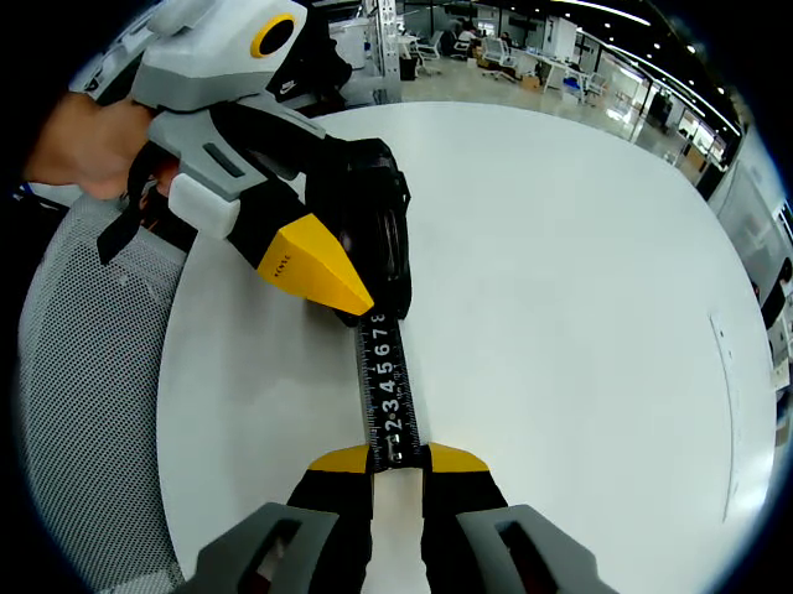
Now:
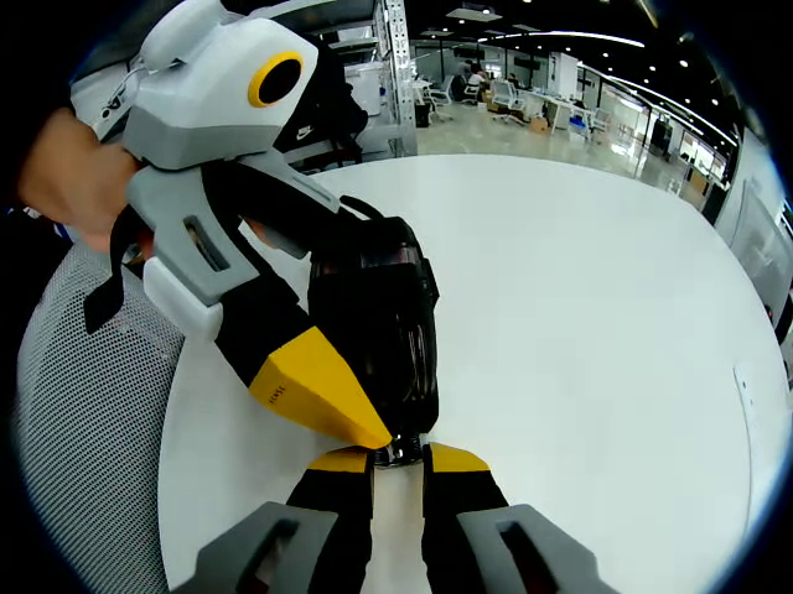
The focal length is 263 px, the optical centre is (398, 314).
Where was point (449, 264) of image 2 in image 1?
[427, 192]
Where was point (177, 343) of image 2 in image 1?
[172, 286]
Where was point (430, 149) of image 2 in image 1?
[415, 99]
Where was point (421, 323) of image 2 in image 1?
[395, 214]
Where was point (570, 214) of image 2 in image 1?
[548, 158]
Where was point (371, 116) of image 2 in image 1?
[355, 69]
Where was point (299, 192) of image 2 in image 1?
[289, 123]
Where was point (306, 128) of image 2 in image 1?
[290, 82]
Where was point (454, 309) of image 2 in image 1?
[431, 229]
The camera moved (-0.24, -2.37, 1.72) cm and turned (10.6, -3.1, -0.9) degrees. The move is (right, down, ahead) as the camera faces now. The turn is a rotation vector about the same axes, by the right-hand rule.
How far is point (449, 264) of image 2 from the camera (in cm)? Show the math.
Same point in image 1: (427, 192)
Lens distortion: too large to triangulate
Depth by eye ≈ 19.4 cm
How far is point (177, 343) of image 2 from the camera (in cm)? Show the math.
Same point in image 1: (172, 286)
Lens distortion: too large to triangulate
Depth by eye ≈ 19.3 cm
